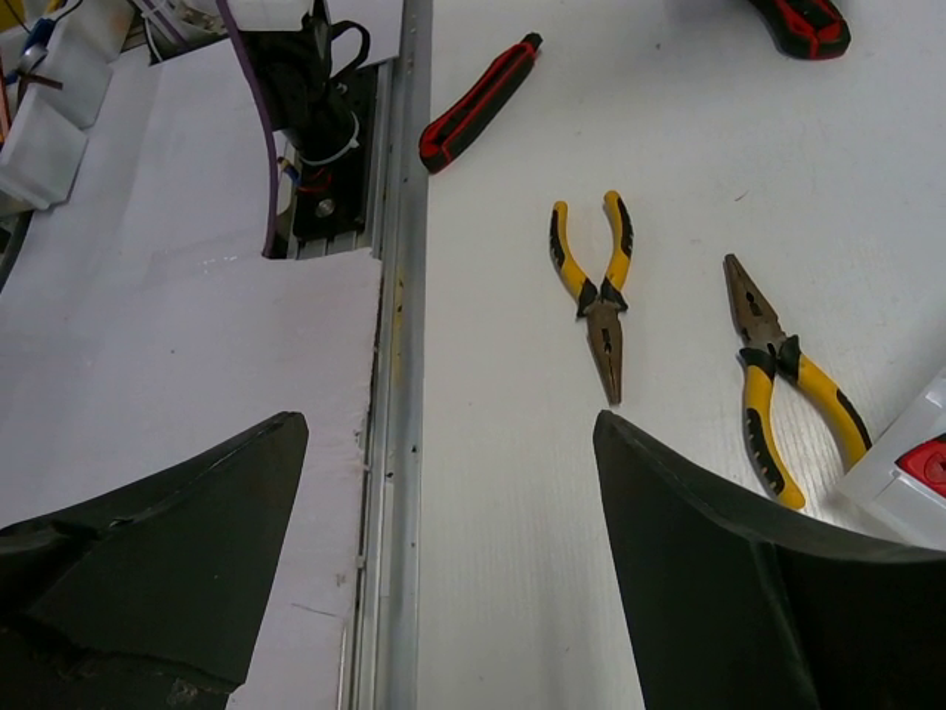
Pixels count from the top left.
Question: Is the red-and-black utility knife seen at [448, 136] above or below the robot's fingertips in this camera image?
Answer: The red-and-black utility knife seen at [448, 136] appears above the robot's fingertips in the camera image.

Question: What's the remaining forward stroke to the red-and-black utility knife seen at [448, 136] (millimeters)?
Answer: The red-and-black utility knife seen at [448, 136]: 385 millimeters.

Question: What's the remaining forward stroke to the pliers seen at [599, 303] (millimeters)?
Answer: The pliers seen at [599, 303]: 198 millimeters.

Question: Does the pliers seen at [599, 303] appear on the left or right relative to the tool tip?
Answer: Right, judging by the image.

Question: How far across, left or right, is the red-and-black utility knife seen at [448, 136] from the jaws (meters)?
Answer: My estimate is 0.018 meters left.

